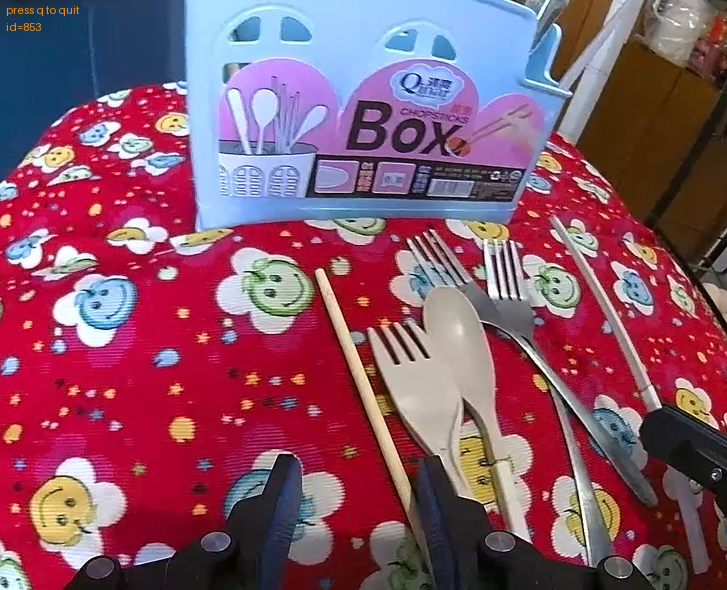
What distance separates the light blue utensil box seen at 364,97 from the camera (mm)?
Looks like 154 millimetres.
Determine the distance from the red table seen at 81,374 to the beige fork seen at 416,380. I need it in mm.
Just about 130 millimetres.
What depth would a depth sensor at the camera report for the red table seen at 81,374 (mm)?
About 125 millimetres.
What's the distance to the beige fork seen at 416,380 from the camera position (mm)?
I'd estimate 139 millimetres.
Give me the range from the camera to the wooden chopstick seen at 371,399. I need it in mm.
About 134 millimetres.
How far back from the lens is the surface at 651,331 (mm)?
Maybe 198 millimetres.
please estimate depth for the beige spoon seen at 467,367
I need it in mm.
Around 152 millimetres.
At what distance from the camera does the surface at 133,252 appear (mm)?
Around 183 millimetres.
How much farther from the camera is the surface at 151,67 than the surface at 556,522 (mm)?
Something like 598 millimetres.
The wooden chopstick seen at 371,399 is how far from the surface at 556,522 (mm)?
About 85 millimetres apart.
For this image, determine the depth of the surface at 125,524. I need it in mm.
Somewhere near 92 millimetres.
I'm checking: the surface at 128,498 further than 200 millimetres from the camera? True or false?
false
